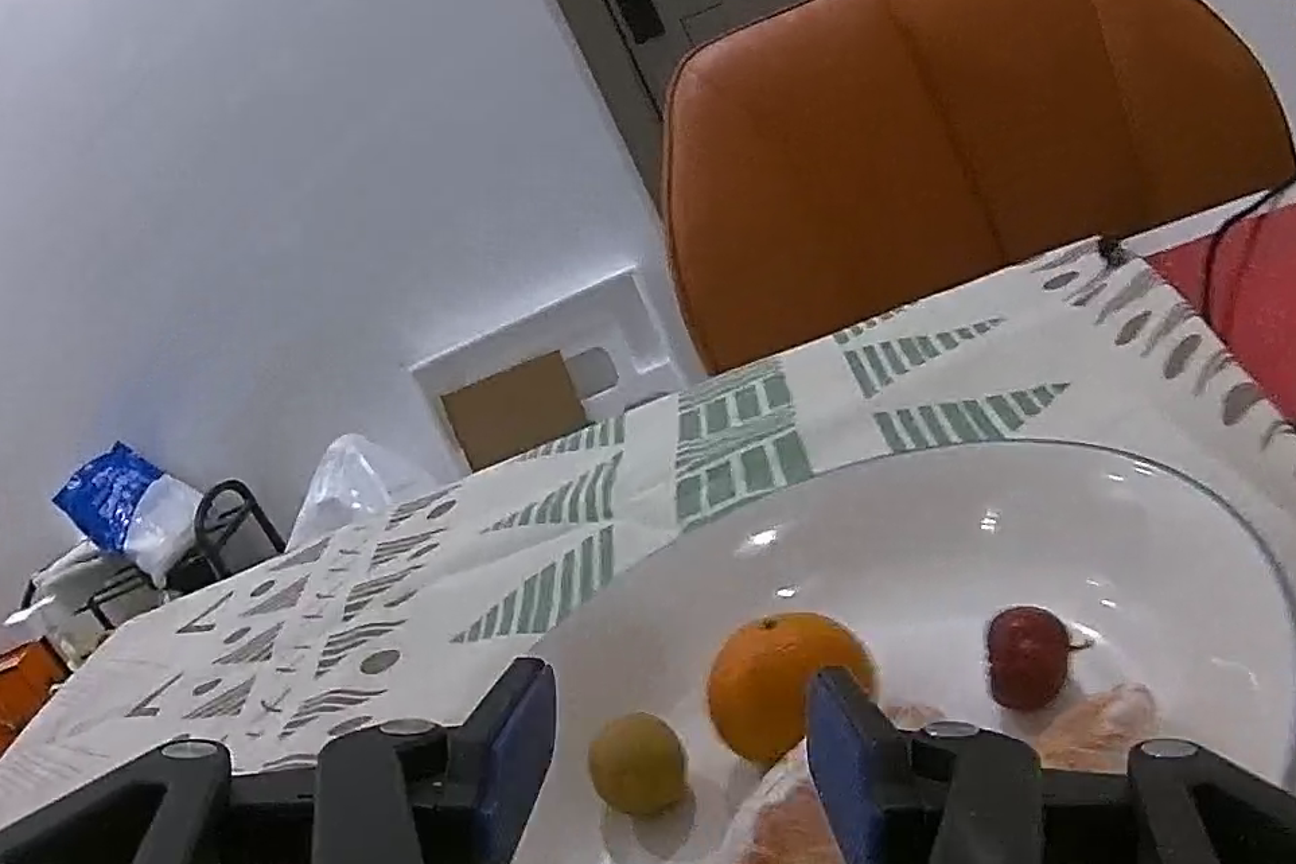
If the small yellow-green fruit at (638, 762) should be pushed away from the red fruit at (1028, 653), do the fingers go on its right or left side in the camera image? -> right
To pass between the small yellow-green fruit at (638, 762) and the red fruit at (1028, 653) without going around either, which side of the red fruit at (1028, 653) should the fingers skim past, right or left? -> left
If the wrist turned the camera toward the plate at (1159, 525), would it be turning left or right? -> right
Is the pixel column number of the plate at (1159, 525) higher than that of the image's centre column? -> yes
